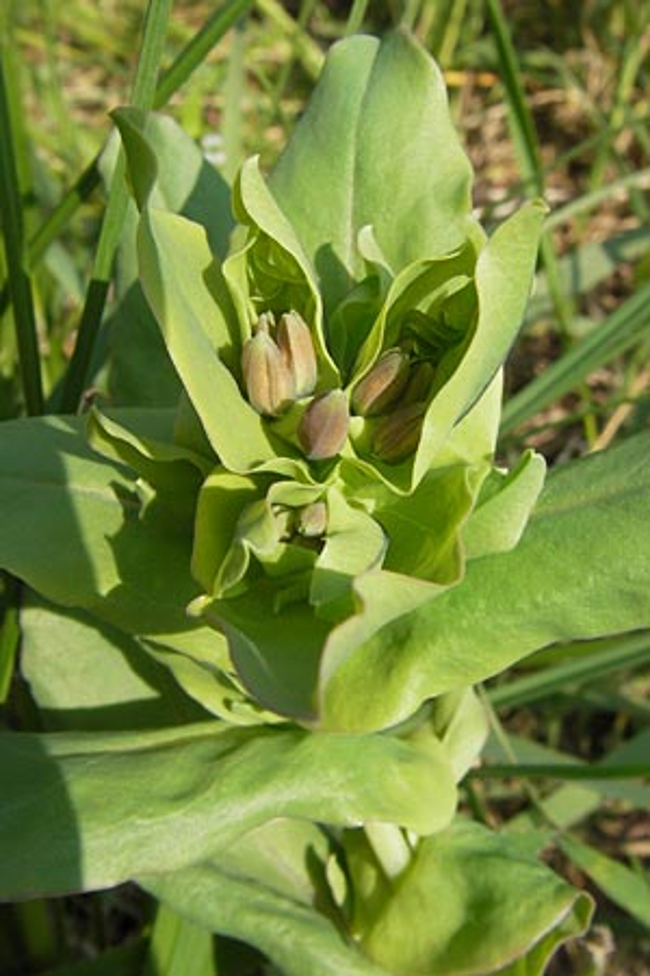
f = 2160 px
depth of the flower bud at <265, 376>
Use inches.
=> 11.2
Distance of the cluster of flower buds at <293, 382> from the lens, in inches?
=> 11.3
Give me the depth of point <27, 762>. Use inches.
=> 11.8
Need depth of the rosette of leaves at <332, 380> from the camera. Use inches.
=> 11.6
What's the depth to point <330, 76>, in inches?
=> 12.5
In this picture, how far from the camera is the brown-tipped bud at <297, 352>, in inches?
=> 11.2
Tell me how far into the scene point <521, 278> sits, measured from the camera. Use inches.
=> 11.2
